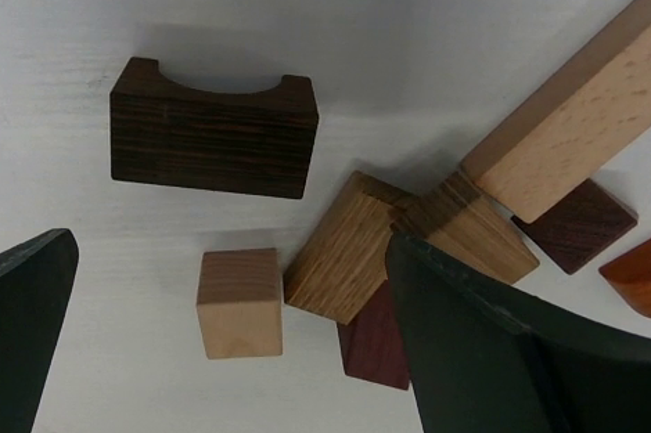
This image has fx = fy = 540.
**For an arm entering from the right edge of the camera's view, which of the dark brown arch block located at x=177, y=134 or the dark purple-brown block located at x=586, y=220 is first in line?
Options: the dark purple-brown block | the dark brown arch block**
the dark purple-brown block

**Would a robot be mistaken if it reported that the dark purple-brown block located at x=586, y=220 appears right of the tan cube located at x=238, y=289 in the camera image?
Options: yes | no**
no

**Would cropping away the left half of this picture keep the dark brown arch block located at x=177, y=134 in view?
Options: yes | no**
no

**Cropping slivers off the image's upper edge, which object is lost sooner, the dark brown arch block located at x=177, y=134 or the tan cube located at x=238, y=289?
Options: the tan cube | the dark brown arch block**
the dark brown arch block

